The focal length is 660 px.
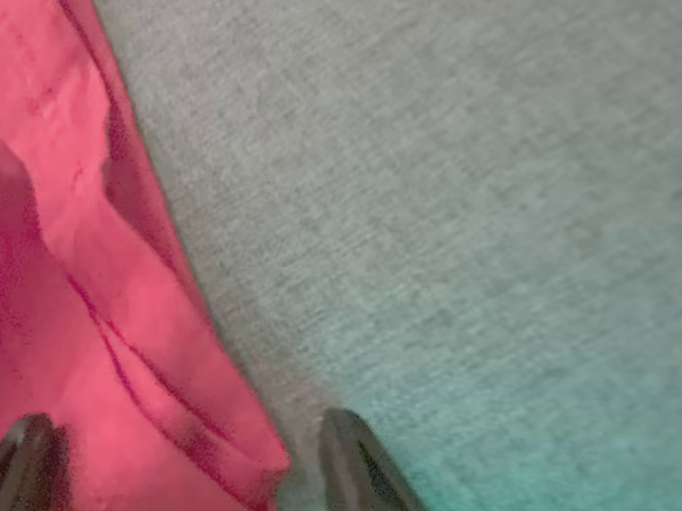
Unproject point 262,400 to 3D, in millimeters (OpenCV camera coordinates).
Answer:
(-12, 23, 105)

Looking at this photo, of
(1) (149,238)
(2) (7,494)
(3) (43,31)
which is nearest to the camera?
(2) (7,494)

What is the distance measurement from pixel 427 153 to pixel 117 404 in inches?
2.59

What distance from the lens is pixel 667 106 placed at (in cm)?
11.7

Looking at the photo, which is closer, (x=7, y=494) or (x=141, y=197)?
(x=7, y=494)

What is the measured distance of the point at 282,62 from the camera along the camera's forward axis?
0.14 m

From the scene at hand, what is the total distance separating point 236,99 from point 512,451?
3.26 inches

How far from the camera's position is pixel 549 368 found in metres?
0.10

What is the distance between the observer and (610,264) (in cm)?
10.6

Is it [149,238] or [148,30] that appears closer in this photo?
[149,238]

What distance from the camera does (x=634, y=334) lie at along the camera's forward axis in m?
0.10

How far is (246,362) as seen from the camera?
109 mm

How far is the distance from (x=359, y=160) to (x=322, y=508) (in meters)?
0.06

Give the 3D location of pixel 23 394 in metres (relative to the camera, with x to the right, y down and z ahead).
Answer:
(-0.055, 0.024, 0.107)

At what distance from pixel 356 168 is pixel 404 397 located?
42 mm

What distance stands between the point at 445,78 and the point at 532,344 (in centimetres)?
5.1

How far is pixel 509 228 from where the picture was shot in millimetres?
112

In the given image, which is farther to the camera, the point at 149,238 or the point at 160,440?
the point at 149,238

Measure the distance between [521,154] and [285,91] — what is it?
0.04 metres

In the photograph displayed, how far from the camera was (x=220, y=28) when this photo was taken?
0.487 ft

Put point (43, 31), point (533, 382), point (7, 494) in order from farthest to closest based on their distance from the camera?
point (43, 31) → point (533, 382) → point (7, 494)

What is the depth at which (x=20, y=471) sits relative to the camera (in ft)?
0.28

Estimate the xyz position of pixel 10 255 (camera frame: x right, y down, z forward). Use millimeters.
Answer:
(-60, -1, 114)
